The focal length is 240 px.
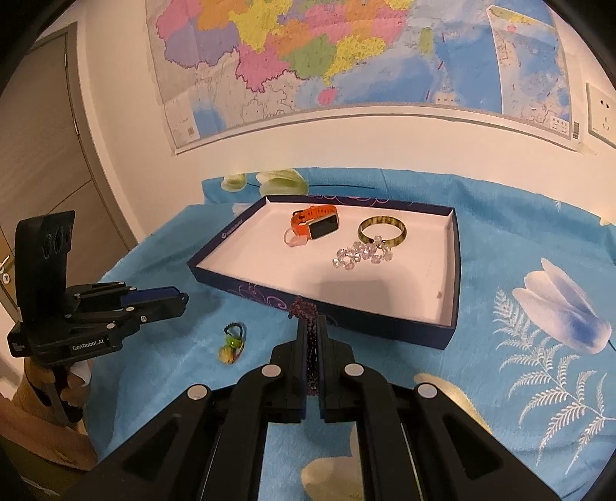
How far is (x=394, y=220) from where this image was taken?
0.292 metres

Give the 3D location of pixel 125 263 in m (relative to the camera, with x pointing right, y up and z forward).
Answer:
(-0.376, 0.006, 0.377)

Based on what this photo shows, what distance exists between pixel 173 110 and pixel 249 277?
0.565 metres

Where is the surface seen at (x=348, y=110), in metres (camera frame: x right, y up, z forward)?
(0.062, 0.251, 0.316)

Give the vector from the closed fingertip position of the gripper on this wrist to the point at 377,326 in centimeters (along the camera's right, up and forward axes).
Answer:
(5.1, -1.0, 4.5)

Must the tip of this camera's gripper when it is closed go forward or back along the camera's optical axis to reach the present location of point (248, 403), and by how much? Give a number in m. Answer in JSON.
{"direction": "back", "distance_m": 0.069}

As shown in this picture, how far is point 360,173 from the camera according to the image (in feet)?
1.200

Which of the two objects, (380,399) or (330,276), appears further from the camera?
(330,276)

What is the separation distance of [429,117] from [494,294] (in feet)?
0.857

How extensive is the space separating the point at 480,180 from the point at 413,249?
0.603 ft

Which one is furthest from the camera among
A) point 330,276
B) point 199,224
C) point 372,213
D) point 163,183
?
point 163,183

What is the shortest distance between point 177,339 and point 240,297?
0.087 metres

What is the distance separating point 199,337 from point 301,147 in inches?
14.22

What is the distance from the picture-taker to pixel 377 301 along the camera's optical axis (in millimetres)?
212

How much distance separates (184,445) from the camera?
42 millimetres

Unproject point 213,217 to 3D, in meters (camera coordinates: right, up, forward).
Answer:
(-0.194, 0.100, 0.442)

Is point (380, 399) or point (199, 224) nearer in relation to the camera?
point (380, 399)

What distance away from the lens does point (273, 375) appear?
0.075m

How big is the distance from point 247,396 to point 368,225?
278mm

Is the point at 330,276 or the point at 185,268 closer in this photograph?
the point at 330,276

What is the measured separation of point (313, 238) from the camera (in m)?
0.302

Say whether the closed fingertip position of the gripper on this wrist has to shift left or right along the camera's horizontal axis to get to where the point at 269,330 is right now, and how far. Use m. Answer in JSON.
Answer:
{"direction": "left", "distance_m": 0.038}

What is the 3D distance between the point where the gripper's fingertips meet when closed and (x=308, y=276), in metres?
0.129

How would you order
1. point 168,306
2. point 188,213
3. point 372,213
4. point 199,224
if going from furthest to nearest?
point 188,213 → point 199,224 → point 372,213 → point 168,306

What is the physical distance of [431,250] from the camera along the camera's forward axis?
0.248 meters

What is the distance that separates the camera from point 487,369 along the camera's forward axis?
13.2cm

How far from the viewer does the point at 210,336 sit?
0.709 feet
